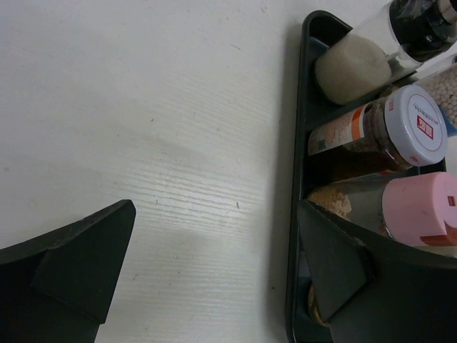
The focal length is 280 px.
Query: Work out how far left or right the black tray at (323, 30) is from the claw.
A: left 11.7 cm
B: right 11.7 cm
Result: B
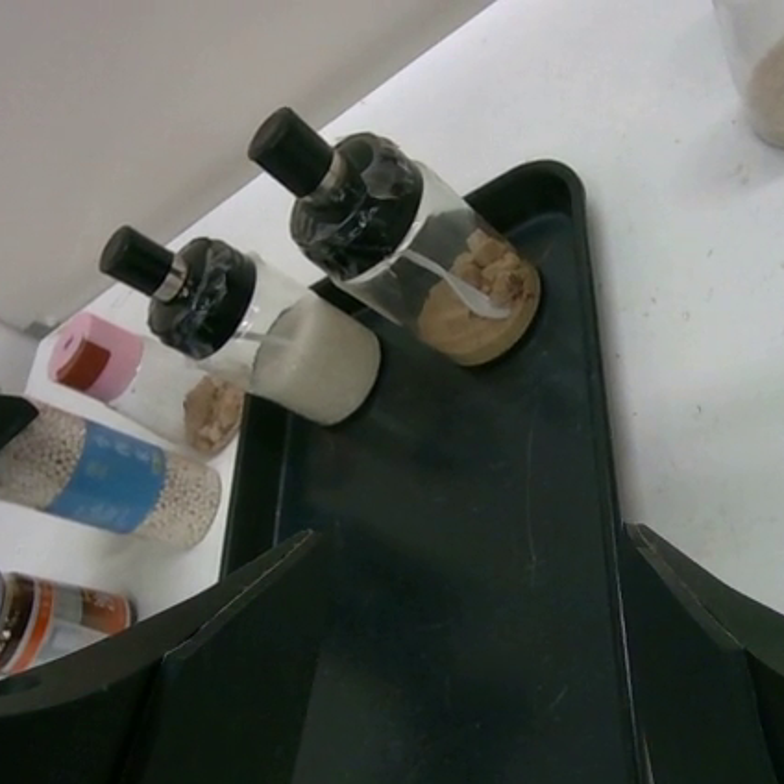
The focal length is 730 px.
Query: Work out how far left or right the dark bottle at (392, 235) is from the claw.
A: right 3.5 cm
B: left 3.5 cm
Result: B
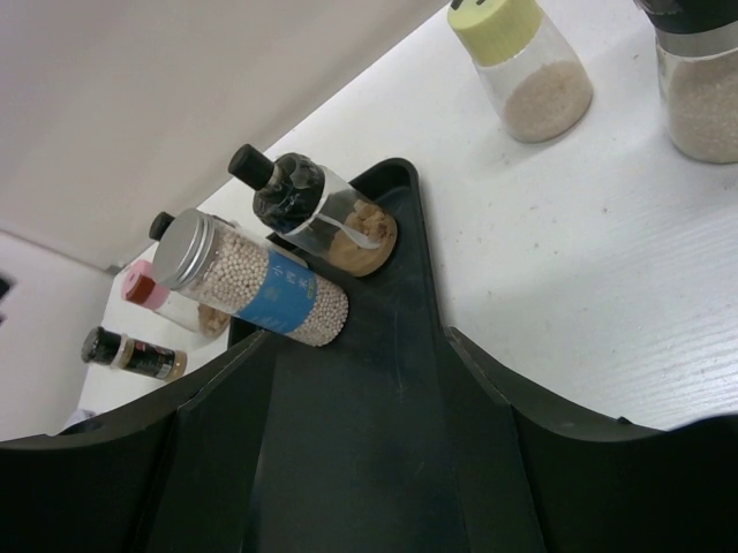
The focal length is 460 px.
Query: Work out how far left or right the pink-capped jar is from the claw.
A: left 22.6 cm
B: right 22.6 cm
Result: A
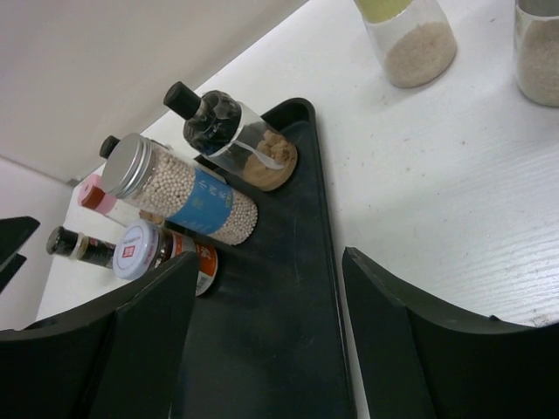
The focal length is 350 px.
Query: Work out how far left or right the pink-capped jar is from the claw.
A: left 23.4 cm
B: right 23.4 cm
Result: A
